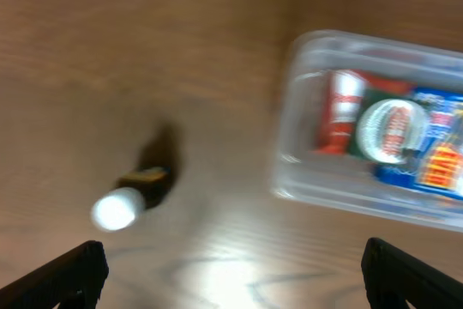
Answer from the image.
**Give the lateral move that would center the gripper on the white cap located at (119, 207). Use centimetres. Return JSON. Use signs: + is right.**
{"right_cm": -9}

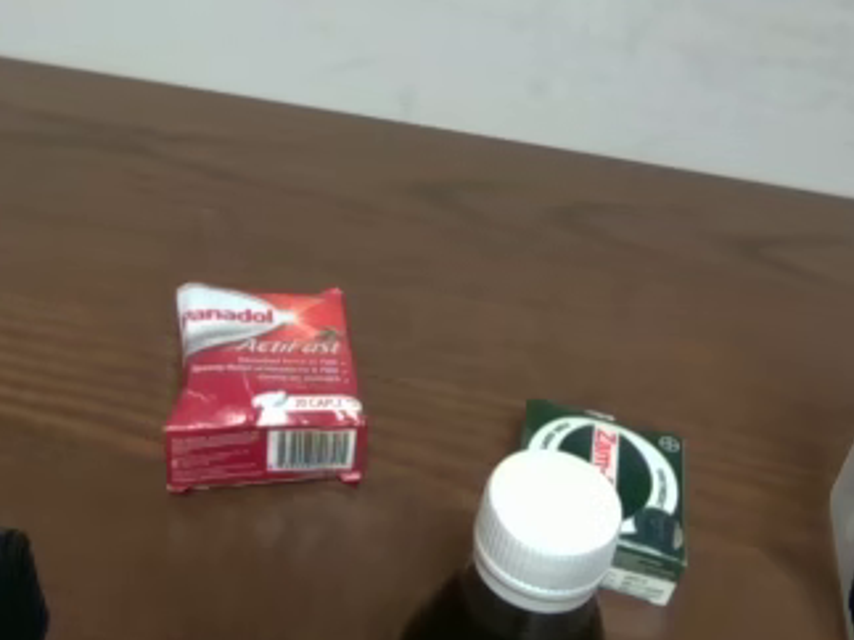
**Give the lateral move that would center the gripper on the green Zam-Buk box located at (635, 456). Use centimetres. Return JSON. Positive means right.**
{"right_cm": 8}

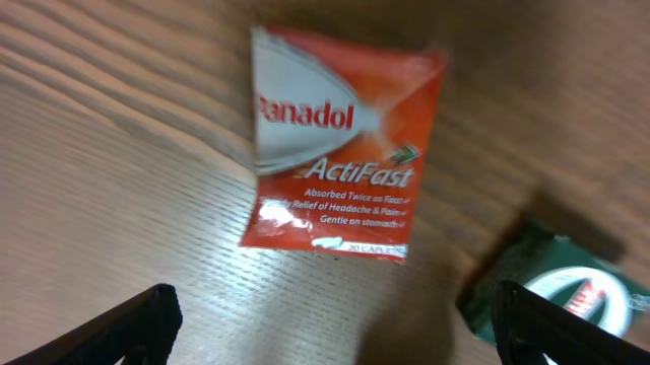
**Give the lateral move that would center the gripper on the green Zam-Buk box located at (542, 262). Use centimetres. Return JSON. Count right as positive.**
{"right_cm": 10}

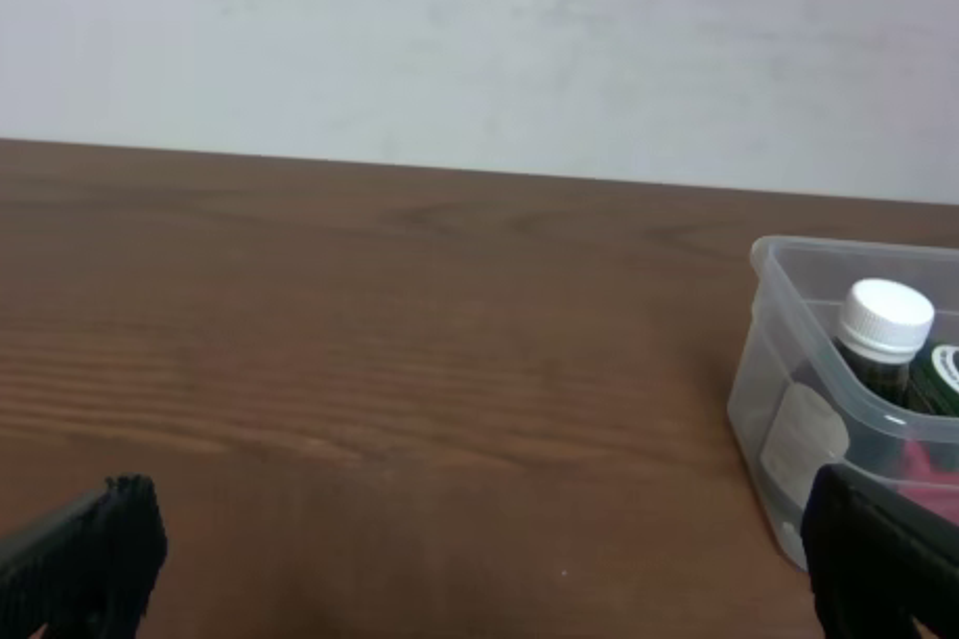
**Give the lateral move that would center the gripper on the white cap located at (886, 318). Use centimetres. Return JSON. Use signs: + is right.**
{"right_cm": 16}

